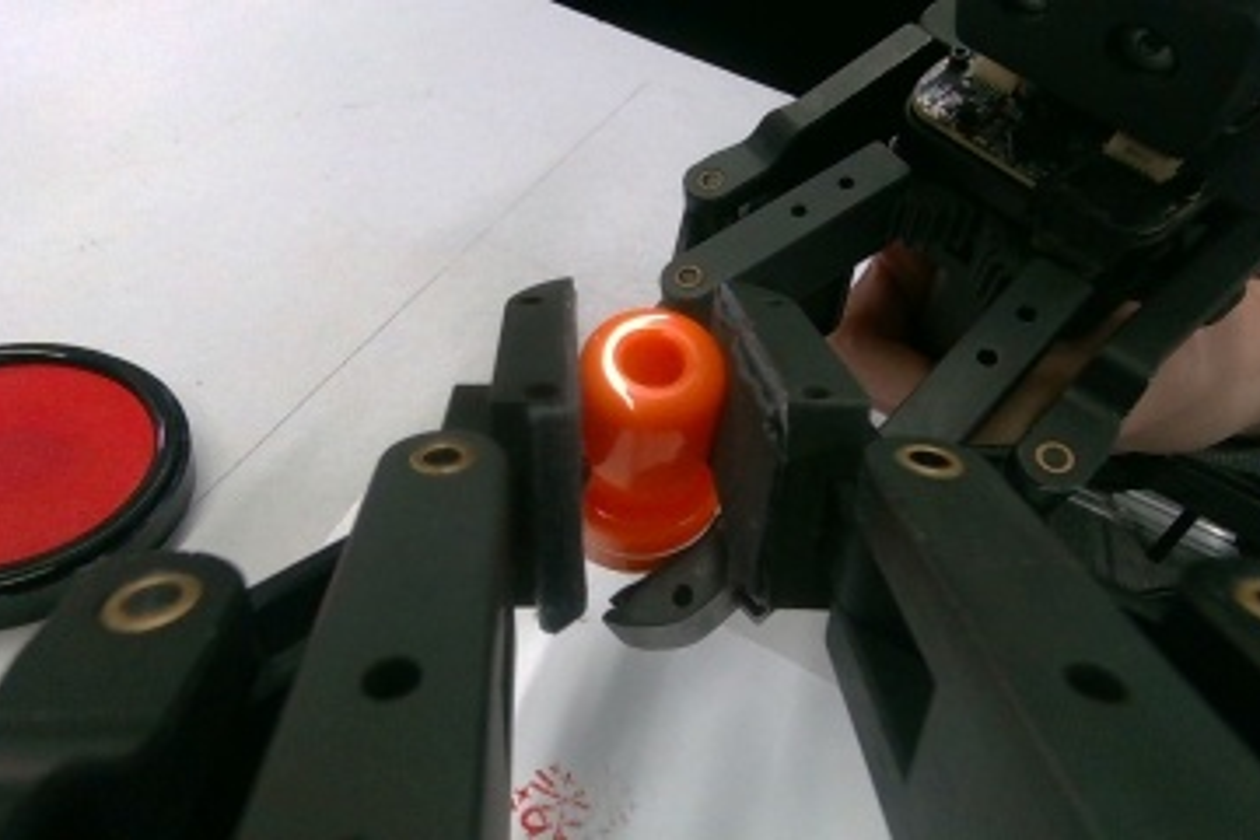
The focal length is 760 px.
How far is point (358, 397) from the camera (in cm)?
20.8
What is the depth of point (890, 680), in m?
0.08
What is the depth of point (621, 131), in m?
0.35
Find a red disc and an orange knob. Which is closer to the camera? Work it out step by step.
Red disc: at (1, 460), depth ~ 15.8 cm
Orange knob: at (649, 355), depth ~ 10.5 cm
Comparison: 10.5 < 15.8
Closer to the camera: orange knob
